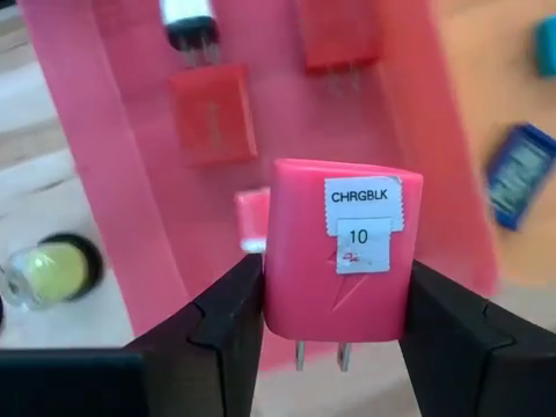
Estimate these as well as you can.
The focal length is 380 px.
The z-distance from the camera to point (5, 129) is 250 mm.
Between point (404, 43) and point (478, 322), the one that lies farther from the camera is point (404, 43).
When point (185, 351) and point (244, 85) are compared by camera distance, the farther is point (244, 85).
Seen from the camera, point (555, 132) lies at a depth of 243 mm.
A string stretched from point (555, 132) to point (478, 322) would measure 243 mm.
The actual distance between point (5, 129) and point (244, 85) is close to 164 mm.
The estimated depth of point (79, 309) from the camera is 260 mm.
